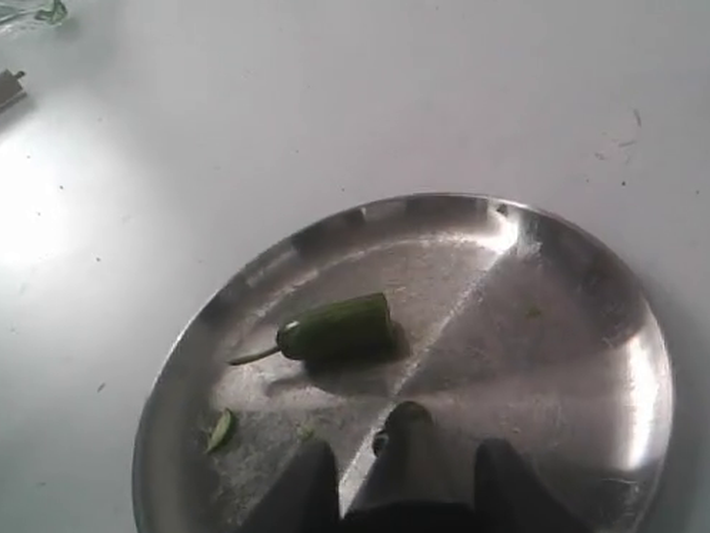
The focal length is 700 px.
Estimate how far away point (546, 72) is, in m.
0.483
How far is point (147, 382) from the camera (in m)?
0.391
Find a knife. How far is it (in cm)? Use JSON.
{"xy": [410, 523], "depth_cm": 10.7}
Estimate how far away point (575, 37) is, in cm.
50.0
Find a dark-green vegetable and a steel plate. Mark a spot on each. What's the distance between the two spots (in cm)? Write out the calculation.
Dark-green vegetable: pixel (337, 329), depth ~ 34.5 cm
Steel plate: pixel (575, 356), depth ~ 32.5 cm
Gap in the image plane ~ 11.1 cm
Depth gap = 34.5 - 32.5 = 2.0 cm
Distance = sqrt(gap in the image plane**2 + depth gap**2) = sqrt(11.1**2 + 2.0**2) = 11.3 cm
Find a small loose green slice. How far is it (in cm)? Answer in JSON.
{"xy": [219, 429], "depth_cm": 34.5}
